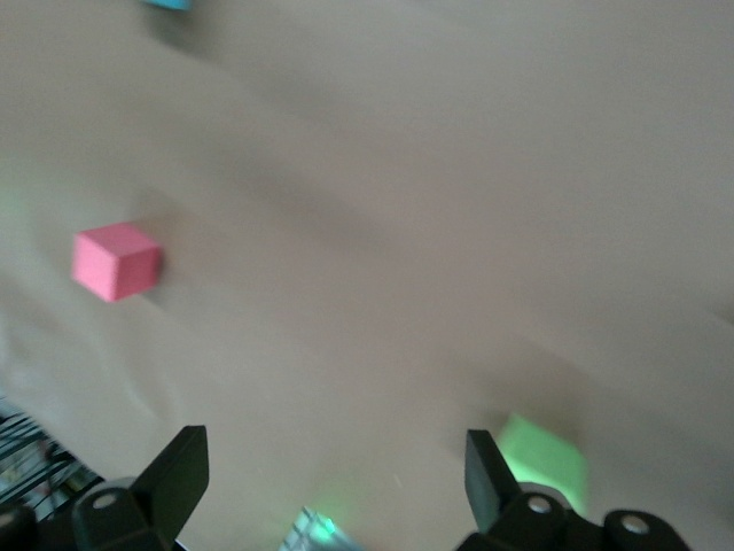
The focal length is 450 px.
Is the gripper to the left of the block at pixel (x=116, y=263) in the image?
No
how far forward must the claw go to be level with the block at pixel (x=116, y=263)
Along the tool axis, the block at pixel (x=116, y=263) sits beyond the tool tip by 31.1 centimetres.
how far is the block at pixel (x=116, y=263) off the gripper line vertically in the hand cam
Viewed through the wrist-mounted camera, the block at pixel (x=116, y=263) is displaced vertically from the gripper's boresight by 3.9 centimetres up.
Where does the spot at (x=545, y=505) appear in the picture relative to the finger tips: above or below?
The spot at (x=545, y=505) appears below the finger tips in the picture.
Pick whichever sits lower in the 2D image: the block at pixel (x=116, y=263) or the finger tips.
The finger tips are lower in the 2D image.
